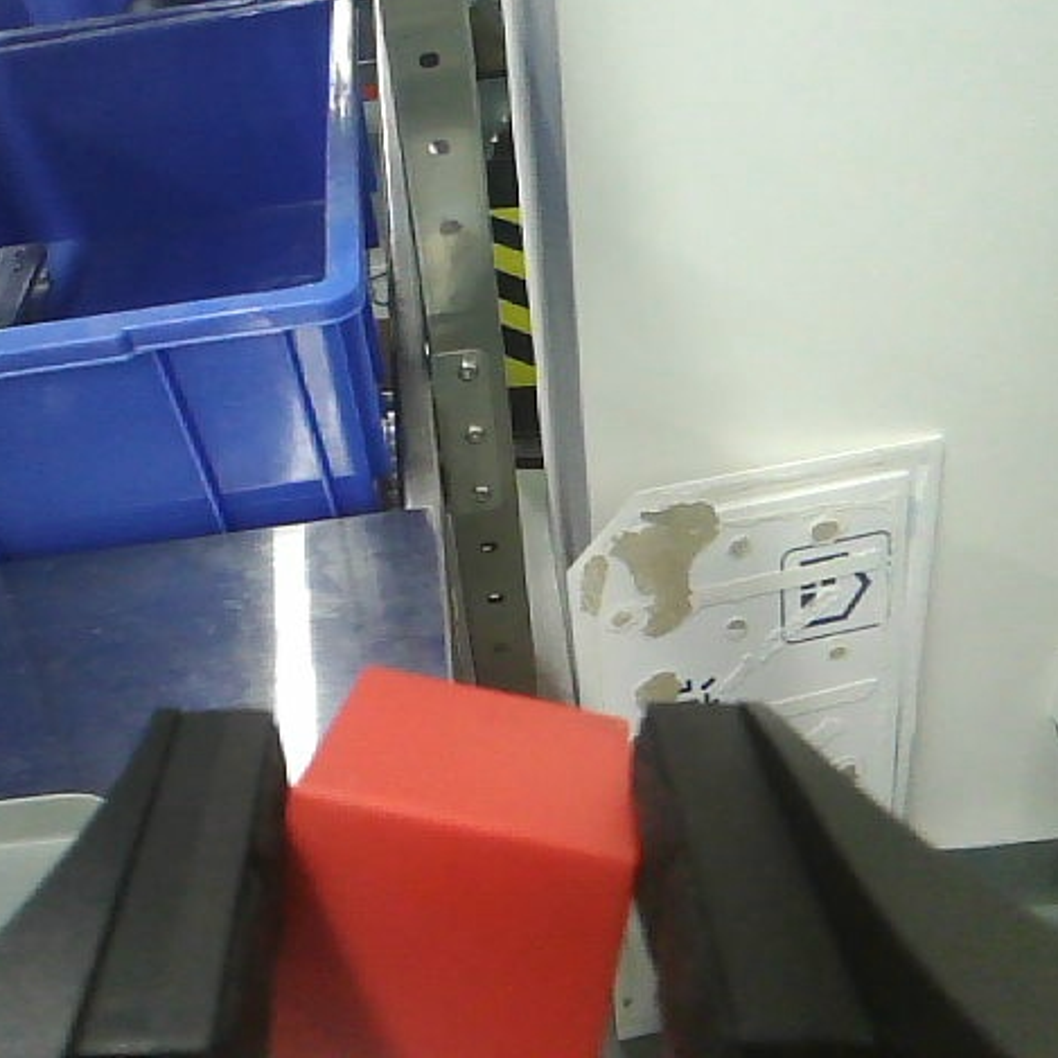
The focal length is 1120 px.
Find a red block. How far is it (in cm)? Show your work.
Position in the image: (465, 838)
Opposite edges: (289, 860), (629, 885)
Apparent size = √((629 - 289)² + (885 - 860)²) = 341 px
Physical size ≈ 2.9 cm
Depth = focal length × physical size / apparent size = 1120 × 2.9 / 341 = 9.5 cm
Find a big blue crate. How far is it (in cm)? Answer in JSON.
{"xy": [195, 391], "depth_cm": 61.0}
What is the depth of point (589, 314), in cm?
86.7
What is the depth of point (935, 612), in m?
1.016
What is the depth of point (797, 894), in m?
0.083
